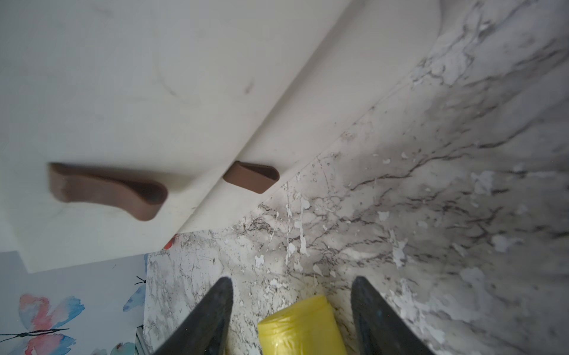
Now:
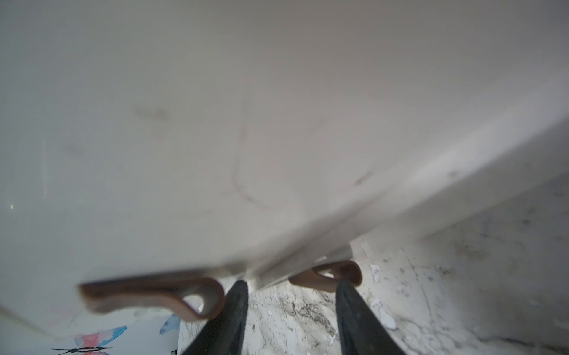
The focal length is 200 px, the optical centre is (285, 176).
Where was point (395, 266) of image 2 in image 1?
[309, 164]
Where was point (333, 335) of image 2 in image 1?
[272, 233]
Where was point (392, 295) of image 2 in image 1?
[307, 185]
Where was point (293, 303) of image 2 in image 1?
[244, 225]
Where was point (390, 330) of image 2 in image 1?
[306, 210]
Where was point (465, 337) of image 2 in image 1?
[344, 192]
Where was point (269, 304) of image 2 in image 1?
[225, 235]
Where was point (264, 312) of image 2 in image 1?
[222, 243]
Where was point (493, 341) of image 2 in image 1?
[357, 187]
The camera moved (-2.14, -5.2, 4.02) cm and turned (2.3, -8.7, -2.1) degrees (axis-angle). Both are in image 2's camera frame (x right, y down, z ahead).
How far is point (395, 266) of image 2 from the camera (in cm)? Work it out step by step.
Match in image 1: (309, 164)
Lens distortion: small, but non-square pixels can throw off triangulation
Depth ≈ 12.0 cm
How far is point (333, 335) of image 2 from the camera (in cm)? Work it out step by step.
Match in image 1: (272, 233)
Lens distortion: small, but non-square pixels can throw off triangulation
Depth ≈ 14.8 cm
